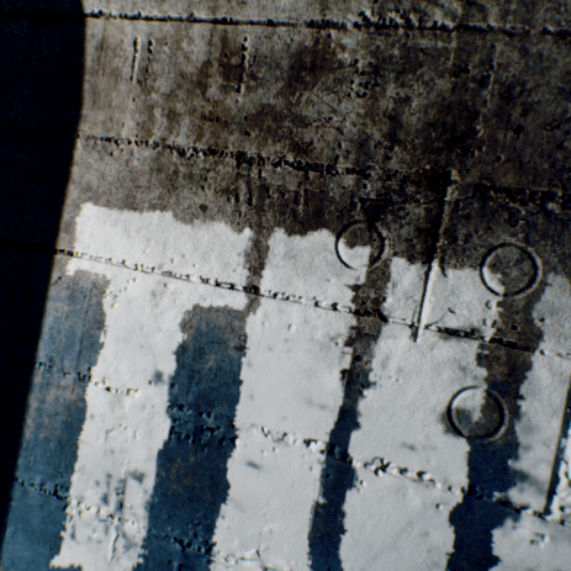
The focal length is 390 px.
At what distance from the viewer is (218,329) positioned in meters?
1.02

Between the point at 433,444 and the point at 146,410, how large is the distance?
0.73m

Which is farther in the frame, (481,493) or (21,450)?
(21,450)

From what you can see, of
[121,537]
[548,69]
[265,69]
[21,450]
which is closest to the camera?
[548,69]

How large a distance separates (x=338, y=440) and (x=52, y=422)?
808 mm

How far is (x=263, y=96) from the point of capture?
39.3 inches

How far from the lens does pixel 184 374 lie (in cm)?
104

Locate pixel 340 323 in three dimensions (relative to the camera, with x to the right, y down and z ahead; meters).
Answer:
(0.13, 0.09, 0.95)

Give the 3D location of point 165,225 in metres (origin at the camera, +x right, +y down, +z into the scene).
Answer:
(-0.32, -0.16, 1.06)

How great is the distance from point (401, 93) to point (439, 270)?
426 millimetres

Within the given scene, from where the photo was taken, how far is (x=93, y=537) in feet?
3.57

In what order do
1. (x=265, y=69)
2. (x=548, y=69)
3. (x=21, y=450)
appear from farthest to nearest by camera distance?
(x=21, y=450), (x=265, y=69), (x=548, y=69)

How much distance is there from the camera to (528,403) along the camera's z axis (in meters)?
0.86

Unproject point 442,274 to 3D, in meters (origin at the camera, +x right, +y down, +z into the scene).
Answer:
(0.36, -0.03, 0.90)

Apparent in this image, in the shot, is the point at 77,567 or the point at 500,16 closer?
the point at 500,16

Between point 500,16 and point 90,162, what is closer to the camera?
point 500,16

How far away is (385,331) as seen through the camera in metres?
0.93

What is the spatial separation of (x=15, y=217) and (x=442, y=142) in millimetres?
1197

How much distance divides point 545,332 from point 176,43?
1.15 meters

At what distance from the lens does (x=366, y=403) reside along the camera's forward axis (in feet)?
3.06

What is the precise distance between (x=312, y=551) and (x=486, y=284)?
751 millimetres

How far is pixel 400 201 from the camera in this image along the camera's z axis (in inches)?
36.4

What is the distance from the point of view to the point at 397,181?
0.93 metres
